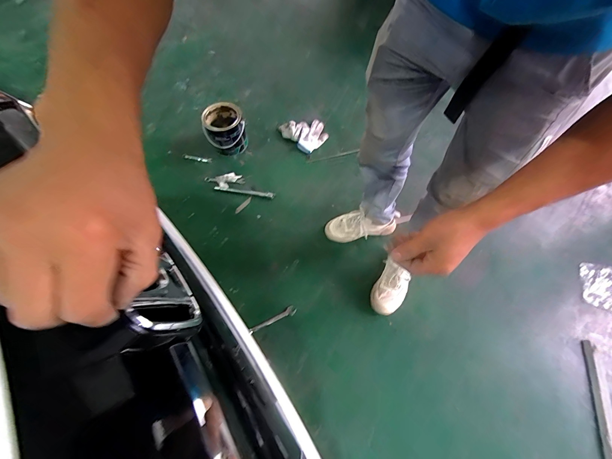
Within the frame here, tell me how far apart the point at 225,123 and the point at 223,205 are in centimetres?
41.0

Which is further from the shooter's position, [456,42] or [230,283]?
[230,283]

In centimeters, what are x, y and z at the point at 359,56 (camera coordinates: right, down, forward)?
(30.8, -100.0, 168.7)

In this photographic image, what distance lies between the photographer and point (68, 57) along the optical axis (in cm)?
18.7

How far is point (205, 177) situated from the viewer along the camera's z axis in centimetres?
124.2

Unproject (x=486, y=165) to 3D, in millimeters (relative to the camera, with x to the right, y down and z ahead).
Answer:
(348, -123, 563)

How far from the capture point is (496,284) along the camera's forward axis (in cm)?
110.7

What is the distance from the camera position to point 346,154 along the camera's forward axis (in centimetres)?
130.4

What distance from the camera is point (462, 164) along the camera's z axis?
59.2 centimetres

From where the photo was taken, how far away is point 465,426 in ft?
2.820

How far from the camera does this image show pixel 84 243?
151 mm

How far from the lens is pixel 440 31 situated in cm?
48.5

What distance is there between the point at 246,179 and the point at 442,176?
824 millimetres

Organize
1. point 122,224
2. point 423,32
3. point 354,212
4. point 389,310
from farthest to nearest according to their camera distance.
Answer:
point 354,212
point 389,310
point 423,32
point 122,224

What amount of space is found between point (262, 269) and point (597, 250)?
125.6 cm

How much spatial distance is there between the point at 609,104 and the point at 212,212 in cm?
111.4

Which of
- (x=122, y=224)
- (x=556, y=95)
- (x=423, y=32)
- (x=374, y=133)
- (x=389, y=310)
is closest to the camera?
(x=122, y=224)

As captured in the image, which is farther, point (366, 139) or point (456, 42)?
point (366, 139)

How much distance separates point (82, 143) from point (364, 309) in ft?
3.106

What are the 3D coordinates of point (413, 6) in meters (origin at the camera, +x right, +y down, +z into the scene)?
(0.181, -0.375, 0.489)

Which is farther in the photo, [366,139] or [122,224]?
[366,139]

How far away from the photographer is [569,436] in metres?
0.843

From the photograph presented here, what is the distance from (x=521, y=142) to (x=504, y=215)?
26.5cm
